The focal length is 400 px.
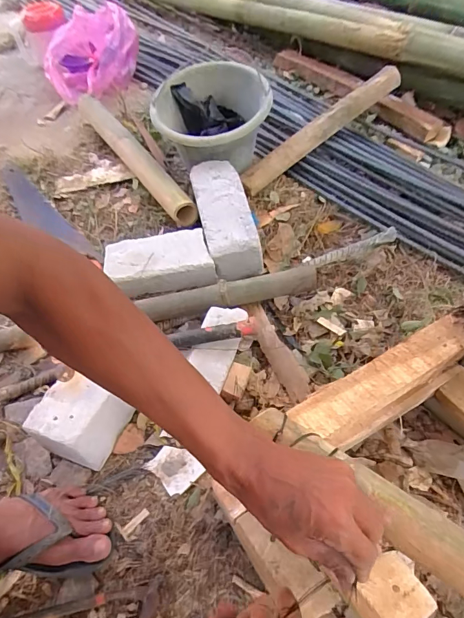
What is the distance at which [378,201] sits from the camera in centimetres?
93.6

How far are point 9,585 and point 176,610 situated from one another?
236mm

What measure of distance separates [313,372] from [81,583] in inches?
18.65

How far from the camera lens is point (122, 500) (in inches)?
22.03

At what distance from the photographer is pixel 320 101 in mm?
1216

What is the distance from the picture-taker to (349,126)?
107.9cm

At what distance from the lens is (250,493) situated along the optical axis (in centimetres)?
31.7

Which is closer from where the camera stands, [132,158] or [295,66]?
[132,158]

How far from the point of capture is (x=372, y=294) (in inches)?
31.45

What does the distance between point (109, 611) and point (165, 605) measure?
0.074 metres

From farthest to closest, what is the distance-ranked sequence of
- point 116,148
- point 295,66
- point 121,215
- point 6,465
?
point 295,66 > point 116,148 > point 121,215 > point 6,465

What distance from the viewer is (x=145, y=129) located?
46.53 inches

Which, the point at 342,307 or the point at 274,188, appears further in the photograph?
the point at 274,188

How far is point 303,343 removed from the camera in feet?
2.414

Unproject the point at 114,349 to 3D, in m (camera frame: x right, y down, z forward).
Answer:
(-0.095, 0.036, 0.318)

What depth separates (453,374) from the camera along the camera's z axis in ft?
1.897

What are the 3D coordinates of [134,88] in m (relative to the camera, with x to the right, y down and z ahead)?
(-0.308, -0.671, 1.374)

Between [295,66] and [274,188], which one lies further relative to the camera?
[295,66]

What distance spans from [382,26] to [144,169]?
0.738m

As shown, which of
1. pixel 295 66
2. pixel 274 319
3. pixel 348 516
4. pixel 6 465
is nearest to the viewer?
pixel 348 516

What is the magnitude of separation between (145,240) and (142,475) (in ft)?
1.508

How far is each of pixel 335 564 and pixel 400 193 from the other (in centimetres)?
84.2

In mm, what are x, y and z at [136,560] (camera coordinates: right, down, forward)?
(-134, 354, 503)
